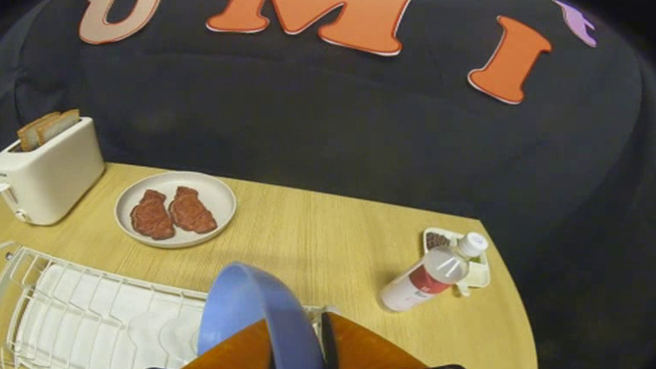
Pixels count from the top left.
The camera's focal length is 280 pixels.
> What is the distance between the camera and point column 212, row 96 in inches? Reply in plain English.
Roughly 18.4in.
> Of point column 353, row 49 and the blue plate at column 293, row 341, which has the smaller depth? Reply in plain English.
The blue plate at column 293, row 341.
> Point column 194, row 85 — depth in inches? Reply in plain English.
I'd estimate 17.8in.
